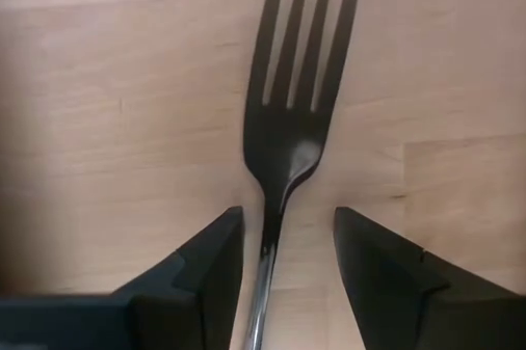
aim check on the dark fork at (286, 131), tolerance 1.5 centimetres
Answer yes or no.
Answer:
no
